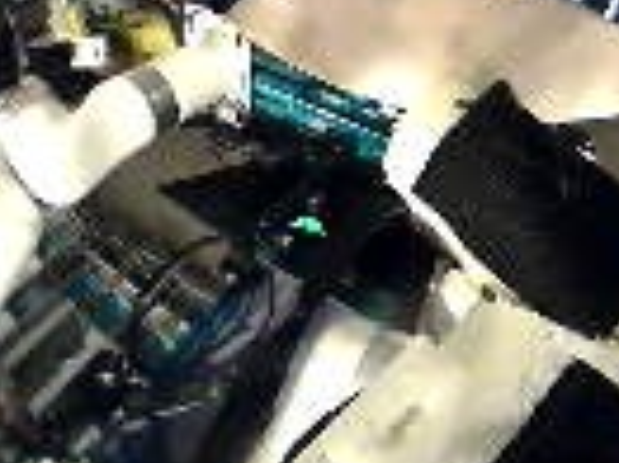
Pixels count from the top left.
The range from the camera to pixel (233, 238) is 422 millimetres.
By my estimate, pixel (44, 115) is 335 millimetres from the camera.
In this image, the depth of pixel (541, 68) is roughly 237 millimetres.
